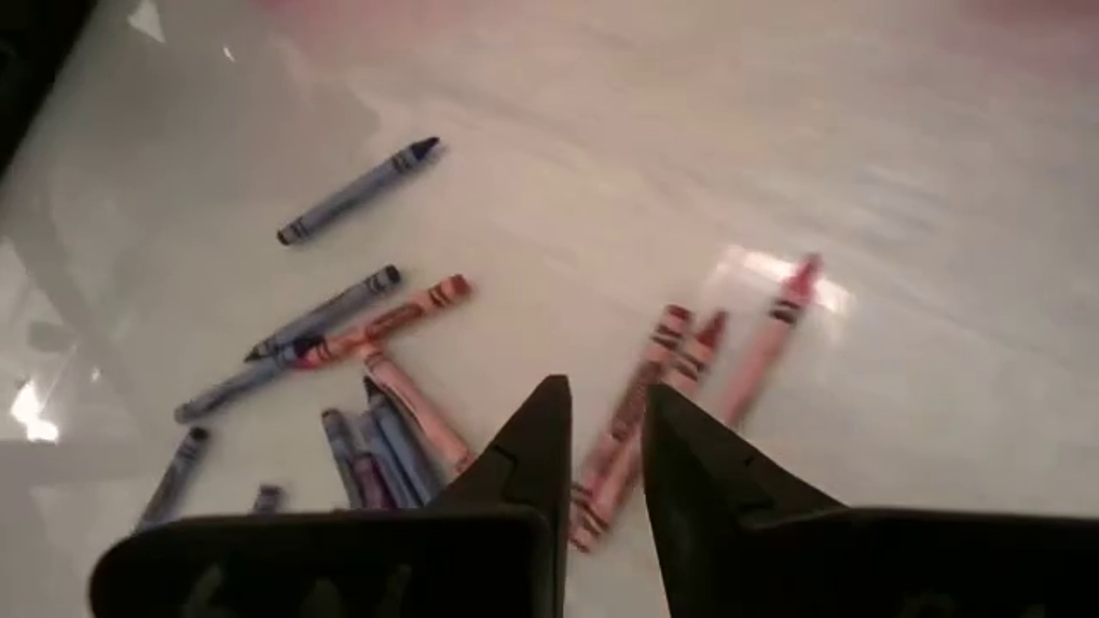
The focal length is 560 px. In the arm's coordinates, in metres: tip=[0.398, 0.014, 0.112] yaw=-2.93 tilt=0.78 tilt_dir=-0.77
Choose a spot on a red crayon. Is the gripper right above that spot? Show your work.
Red crayon: at (689, 368)
Where the gripper would land: (712, 428)
Gap right in the picture ≈ -0.006 m
Gap up in the picture ≈ 0.021 m
Picture right, in the arm's axes = (cos(yaw), sin(yaw)) = (cos(-2.93), sin(-2.93)) = (-0.978, -0.210)
Picture up, in the arm's axes = (-sin(yaw), cos(yaw)) = (0.210, -0.978)
Move = gap right × picture right + gap up × picture up = -0.006 × (-0.978, -0.210) + 0.021 × (0.210, -0.978) = (0.010, -0.019) m
Goal = tip + move = (0.398, 0.014) + (0.010, -0.019) = (0.408, -0.005) m
Distance to move = √(0.010² + (-0.019)²) = 0.021 m
Lined up (within 0.02 m)? 0.021 ≥ 0.02, so no
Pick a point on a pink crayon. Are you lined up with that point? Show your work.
Pink crayon: at (387, 375)
Where the gripper would land: (712, 428)
Gap right in the picture ≈ -0.131 m
Gap up in the picture ≈ 0.024 m
Picture right, in the arm's axes = (cos(yaw), sin(yaw)) = (cos(-2.93), sin(-2.93)) = (-0.978, -0.210)
Picture up, in the arm's axes = (-sin(yaw), cos(yaw)) = (0.210, -0.978)
Move = gap right × picture right + gap up × picture up = -0.131 × (-0.978, -0.210) + 0.024 × (0.210, -0.978) = (0.133, 0.004) m
Goal = tip + move = (0.398, 0.014) + (0.133, 0.004) = (0.531, 0.018) m
Distance to move = √(0.133² + 0.004²) = 0.133 m
Lined up (within 0.02 m)? 0.133 ≥ 0.02, so no
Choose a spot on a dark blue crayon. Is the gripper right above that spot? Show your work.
Dark blue crayon: at (409, 157)
Where the gripper would land: (712, 428)
Gap right in the picture ≈ -0.136 m
Gap up in the picture ≈ 0.134 m
Picture right, in the arm's axes = (cos(yaw), sin(yaw)) = (cos(-2.93), sin(-2.93)) = (-0.978, -0.210)
Picture up, in the arm's axes = (-sin(yaw), cos(yaw)) = (0.210, -0.978)
Move = gap right × picture right + gap up × picture up = -0.136 × (-0.978, -0.210) + 0.134 × (0.210, -0.978) = (0.161, -0.102) m
Goal = tip + move = (0.398, 0.014) + (0.161, -0.102) = (0.559, -0.088) m
Distance to move = √(0.161² + (-0.102)²) = 0.191 m
Lined up (within 0.02 m)? 0.191 ≥ 0.02, so no
